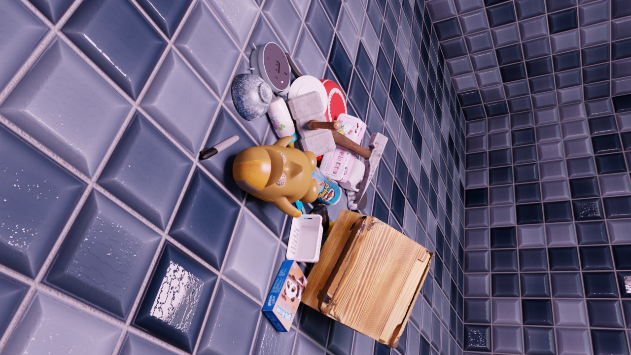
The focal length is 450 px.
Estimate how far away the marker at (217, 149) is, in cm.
96.7
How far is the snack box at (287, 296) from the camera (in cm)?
110.1
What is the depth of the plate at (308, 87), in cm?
128.1
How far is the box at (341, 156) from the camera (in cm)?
135.4
